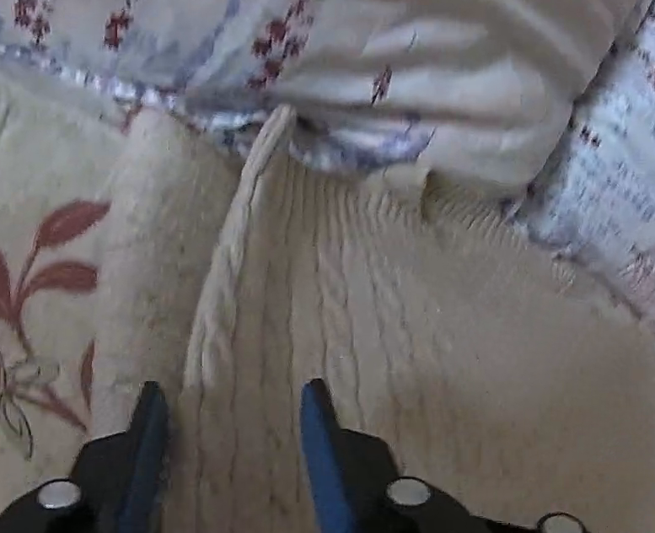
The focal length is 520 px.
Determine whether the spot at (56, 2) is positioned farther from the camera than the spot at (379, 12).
no
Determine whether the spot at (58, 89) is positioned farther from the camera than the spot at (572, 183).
no
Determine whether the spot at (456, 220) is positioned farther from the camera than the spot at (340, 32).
yes
